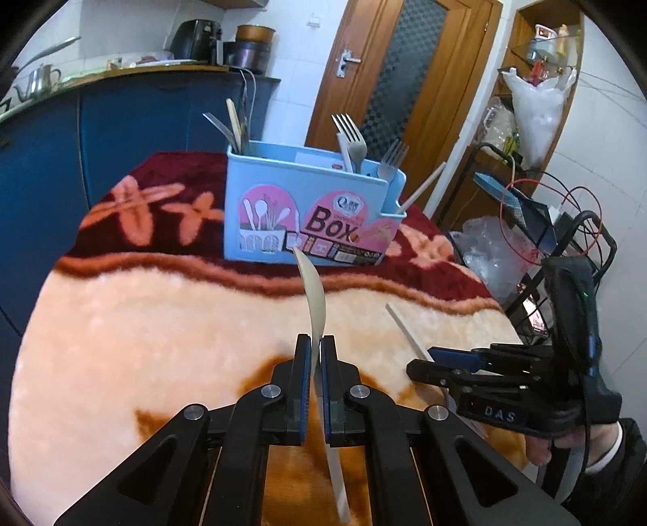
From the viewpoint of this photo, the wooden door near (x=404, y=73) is 97.2 cm away.
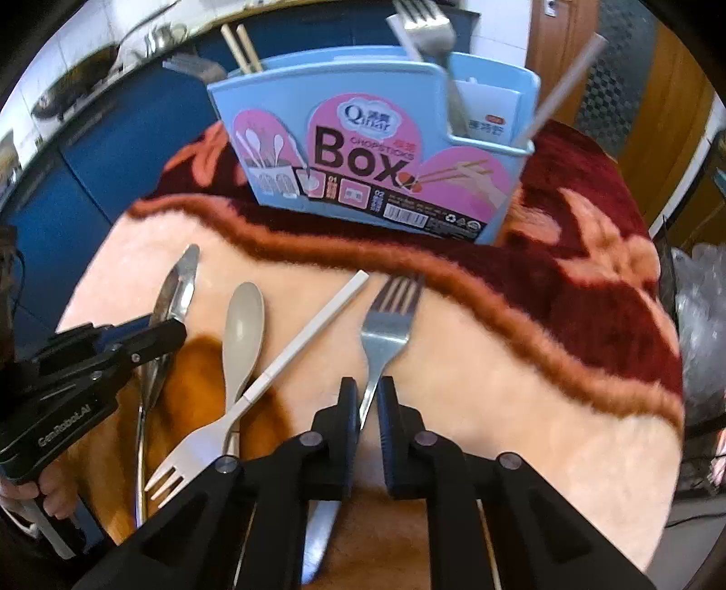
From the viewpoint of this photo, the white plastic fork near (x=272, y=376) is 12.1 cm away.
